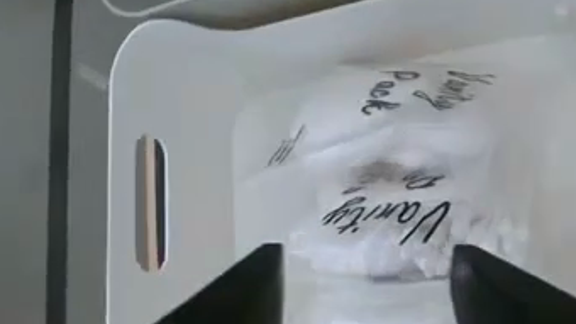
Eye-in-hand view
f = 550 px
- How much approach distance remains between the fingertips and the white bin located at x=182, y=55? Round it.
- 14 cm along the approach axis.
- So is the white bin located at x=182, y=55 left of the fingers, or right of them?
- From what I can see, left.
